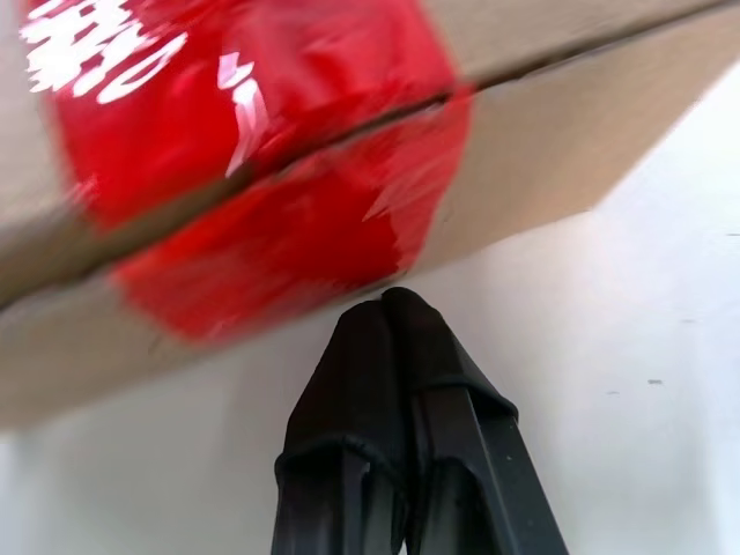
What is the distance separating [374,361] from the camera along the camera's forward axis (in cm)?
6.5

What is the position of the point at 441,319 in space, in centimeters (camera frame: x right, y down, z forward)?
(1.2, 0.7, 7.2)

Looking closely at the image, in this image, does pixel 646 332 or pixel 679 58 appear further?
pixel 646 332

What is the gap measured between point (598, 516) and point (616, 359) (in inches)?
1.19

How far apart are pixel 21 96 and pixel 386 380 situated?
0.192 feet

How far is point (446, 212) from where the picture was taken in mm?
72

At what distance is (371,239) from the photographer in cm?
7.0

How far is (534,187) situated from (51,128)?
0.07 meters

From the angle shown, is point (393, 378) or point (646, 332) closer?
point (393, 378)

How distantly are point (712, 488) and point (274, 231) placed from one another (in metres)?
0.09

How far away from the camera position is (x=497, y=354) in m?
0.09

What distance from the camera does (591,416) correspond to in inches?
3.43

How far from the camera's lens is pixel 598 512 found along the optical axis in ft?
0.26

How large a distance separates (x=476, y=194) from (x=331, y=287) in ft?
0.09

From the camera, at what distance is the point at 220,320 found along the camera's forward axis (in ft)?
0.24

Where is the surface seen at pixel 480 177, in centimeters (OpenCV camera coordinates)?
(1.7, -1.4, 6.7)

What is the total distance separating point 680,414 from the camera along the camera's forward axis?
8.7 cm

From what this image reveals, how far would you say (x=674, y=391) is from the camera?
0.09 metres

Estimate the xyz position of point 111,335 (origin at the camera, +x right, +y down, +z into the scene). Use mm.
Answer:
(-36, 9, 66)

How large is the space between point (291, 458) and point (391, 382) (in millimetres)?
17

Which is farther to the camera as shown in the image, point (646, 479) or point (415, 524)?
point (646, 479)
